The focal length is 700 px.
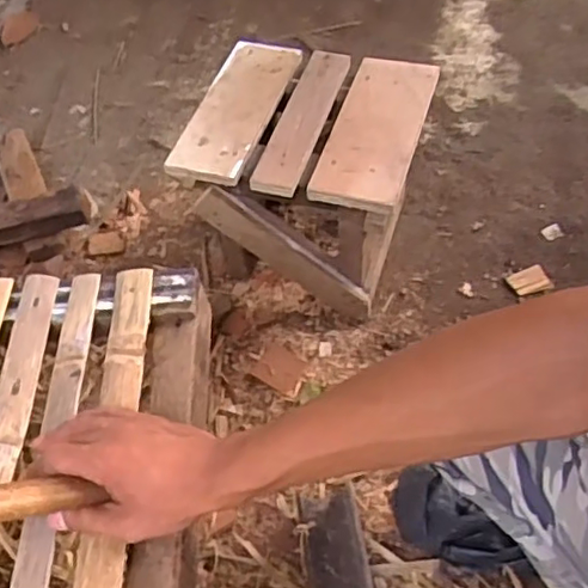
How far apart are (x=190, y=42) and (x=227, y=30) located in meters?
0.093

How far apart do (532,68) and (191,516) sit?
1.337 metres

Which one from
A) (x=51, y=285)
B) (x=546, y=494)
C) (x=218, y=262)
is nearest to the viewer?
(x=546, y=494)

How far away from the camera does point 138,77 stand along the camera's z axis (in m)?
1.450

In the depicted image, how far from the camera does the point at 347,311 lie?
3.462 ft

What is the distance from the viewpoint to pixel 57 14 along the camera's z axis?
1586 mm

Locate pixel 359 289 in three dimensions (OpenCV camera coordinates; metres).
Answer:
(0.096, -0.006, 1.038)

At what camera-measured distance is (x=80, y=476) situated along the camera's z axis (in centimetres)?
47.5

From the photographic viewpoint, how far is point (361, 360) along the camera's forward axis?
40.44 inches

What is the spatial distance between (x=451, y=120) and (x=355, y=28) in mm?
386

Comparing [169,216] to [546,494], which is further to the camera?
[169,216]

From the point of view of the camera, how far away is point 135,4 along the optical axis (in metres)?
1.581

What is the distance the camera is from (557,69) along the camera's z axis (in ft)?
4.836

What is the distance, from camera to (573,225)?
1.193 meters

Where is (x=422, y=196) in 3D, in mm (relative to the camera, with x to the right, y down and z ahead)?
(225, -170, 1230)

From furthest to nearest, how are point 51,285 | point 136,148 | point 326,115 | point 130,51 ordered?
point 130,51 > point 136,148 > point 326,115 > point 51,285

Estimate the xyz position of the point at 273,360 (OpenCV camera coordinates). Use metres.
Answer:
(-0.030, 0.096, 1.016)

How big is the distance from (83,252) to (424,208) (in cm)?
58.4

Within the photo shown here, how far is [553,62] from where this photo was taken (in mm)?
1507

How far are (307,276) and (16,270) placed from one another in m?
0.484

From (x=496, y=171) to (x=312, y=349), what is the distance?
51.8cm

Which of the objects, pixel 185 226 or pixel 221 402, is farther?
pixel 185 226
